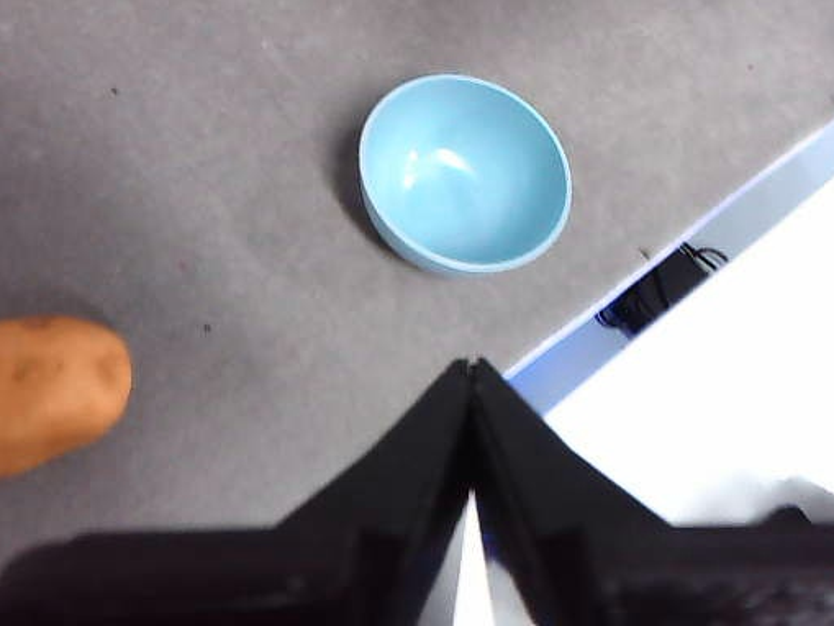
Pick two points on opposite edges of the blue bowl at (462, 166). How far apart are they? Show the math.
True span ≈ 11.7 cm
Edges: (361, 174), (569, 174)
Span in the image = 569 - 361 = 208 px
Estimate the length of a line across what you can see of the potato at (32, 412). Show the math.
True span ≈ 6.2 cm
Edges: (32, 318), (32, 467)
Span in the image = 467 - 318 = 149 px
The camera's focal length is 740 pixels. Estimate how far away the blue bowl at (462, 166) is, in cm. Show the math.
Depth = focal length * true span / span in the image = 740 * 11.7 / 208 = 41.6 cm
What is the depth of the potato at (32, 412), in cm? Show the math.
Depth = focal length * true span / span in the image = 740 * 6.2 / 149 = 30.8 cm
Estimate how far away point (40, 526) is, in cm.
32.3
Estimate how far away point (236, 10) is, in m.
0.46
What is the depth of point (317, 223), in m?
0.42
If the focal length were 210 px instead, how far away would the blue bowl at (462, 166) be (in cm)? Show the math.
Depth = focal length * true span / span in the image = 210 * 11.7 / 208 = 11.8 cm
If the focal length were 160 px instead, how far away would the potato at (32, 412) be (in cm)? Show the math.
Depth = focal length * true span / span in the image = 160 * 6.2 / 149 = 6.7 cm
